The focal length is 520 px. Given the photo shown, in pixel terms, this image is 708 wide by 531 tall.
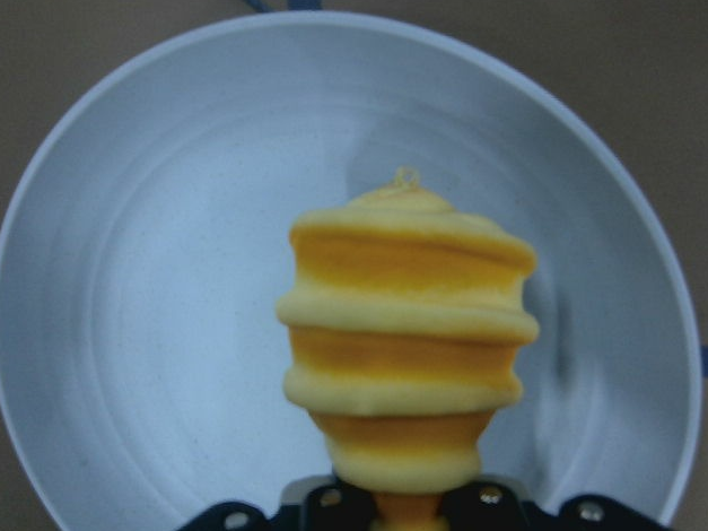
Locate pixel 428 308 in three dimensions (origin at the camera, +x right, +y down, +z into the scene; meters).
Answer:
(0.015, 0.009, 0.108)

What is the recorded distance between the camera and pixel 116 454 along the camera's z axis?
0.615 feet

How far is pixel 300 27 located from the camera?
0.135m

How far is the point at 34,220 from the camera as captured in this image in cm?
15.5

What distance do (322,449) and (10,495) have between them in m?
0.139

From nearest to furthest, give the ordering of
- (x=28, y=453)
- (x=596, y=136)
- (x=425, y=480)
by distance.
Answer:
(x=425, y=480), (x=596, y=136), (x=28, y=453)

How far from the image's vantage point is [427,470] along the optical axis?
108 mm

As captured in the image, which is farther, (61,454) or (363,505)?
(61,454)

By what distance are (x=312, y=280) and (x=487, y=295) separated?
3.9 centimetres

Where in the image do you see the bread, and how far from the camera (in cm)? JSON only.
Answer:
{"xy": [409, 332], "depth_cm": 10.7}

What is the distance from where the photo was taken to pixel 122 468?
0.616ft

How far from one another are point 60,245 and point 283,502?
0.109 meters

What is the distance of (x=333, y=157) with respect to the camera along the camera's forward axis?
6.29 inches

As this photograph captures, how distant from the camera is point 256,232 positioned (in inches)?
6.68

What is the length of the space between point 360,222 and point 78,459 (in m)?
0.141

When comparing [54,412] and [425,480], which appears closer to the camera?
[425,480]

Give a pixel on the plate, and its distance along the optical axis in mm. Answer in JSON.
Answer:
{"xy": [160, 310], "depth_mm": 183}

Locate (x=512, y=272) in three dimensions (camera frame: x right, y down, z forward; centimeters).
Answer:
(3.6, 0.2, 12.1)

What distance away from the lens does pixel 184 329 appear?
18.4cm
